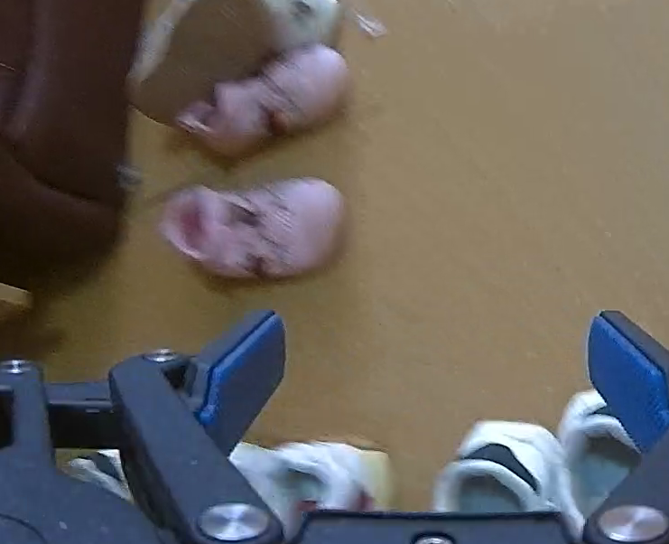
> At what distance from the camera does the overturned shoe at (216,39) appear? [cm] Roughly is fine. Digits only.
48
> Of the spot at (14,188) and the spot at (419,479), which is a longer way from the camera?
spot at (14,188)
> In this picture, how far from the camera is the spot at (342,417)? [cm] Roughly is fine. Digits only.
47
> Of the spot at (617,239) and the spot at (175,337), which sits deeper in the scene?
spot at (175,337)
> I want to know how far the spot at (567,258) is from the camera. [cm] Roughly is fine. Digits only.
40
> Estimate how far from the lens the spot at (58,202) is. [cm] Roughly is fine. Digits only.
57
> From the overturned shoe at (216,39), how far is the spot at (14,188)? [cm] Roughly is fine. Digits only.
22
